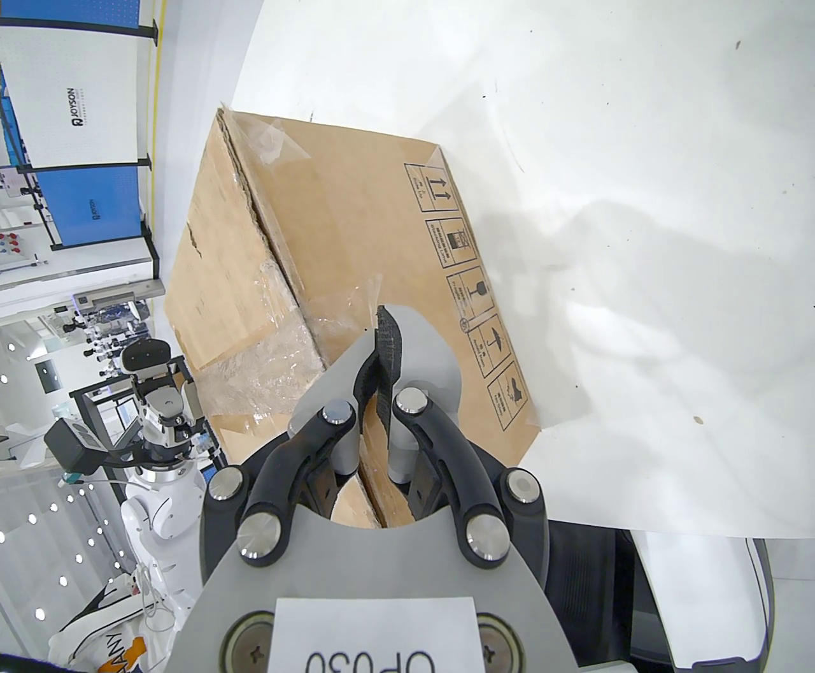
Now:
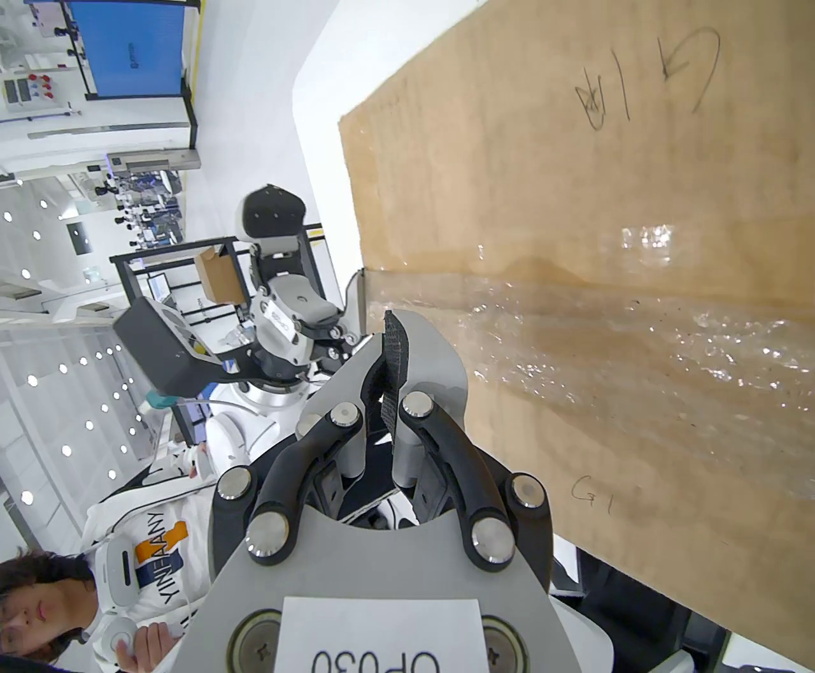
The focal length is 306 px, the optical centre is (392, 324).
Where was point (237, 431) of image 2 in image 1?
[141, 509]
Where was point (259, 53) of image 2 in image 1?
hidden
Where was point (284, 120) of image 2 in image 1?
hidden
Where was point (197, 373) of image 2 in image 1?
[92, 455]
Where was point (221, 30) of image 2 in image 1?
[171, 181]
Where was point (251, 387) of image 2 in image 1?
[143, 470]
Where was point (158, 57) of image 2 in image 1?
[118, 207]
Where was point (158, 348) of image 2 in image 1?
[70, 443]
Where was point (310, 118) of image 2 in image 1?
hidden
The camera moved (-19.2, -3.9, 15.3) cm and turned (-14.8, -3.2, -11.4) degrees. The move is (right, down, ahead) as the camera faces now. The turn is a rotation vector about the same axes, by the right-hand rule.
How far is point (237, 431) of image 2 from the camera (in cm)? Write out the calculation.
Same point in image 1: (141, 509)
Lens distortion: too large to triangulate
Estimated depth ≈ 31.8 cm
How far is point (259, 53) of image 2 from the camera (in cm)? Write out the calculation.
Same point in image 1: hidden, so can't triangulate
Estimated depth ≈ 188.3 cm
